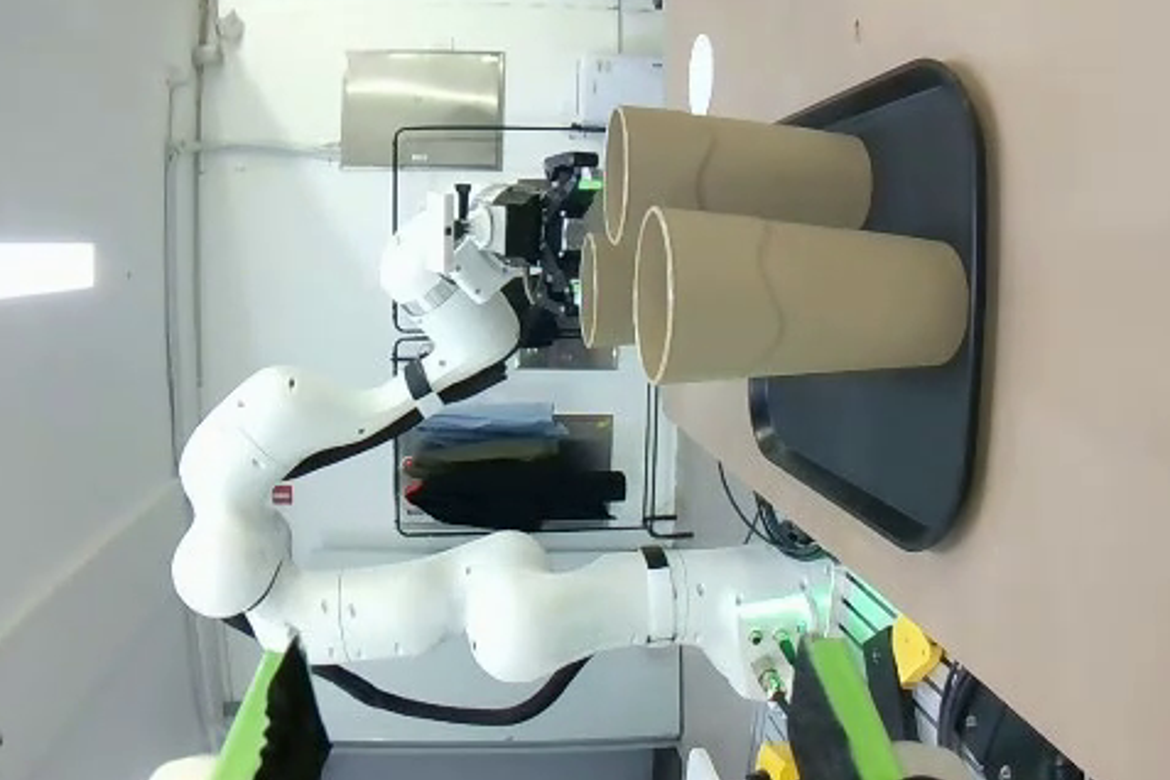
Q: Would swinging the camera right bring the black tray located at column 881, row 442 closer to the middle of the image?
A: Yes
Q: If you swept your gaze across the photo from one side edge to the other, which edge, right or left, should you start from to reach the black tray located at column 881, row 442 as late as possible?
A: Left
